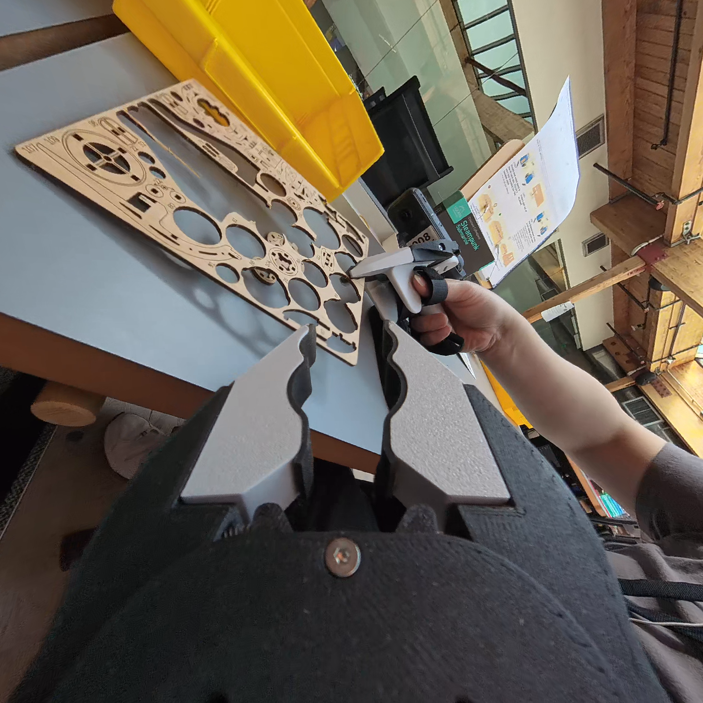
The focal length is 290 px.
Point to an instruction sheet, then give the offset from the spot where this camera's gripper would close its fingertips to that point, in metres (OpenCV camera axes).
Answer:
(532,182), offset (0.455, -0.408, 0.586)

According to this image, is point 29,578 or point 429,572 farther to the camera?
point 29,578

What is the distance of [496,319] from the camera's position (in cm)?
30.5

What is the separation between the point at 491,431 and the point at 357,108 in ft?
1.506

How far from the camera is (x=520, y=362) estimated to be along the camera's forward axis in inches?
12.59

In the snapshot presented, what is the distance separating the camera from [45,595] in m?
0.519

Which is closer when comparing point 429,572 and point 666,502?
point 429,572

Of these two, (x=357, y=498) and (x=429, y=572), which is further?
(x=357, y=498)

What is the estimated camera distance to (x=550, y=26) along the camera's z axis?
10.216ft

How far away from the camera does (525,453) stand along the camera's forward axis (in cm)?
7.2

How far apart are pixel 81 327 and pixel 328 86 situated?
1.723 ft

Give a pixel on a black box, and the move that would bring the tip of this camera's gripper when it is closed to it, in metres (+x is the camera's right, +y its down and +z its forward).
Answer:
(403, 144), offset (0.232, -0.909, 1.164)

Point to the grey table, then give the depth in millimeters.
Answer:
(76, 274), 112 millimeters

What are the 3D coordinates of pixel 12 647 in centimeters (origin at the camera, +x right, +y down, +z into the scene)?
(-54.3, 47.4, 47.2)

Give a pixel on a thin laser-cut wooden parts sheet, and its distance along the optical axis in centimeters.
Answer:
[68, 171], 12.4 centimeters

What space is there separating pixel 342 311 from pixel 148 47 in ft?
0.810

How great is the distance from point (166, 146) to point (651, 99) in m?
5.695

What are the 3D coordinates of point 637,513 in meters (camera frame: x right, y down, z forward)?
(0.321, 0.182, 0.331)

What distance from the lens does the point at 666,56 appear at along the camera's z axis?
3.062 m

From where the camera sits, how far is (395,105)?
3.897 ft

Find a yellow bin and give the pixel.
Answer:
(266,76)

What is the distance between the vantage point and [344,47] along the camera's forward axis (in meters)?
3.211
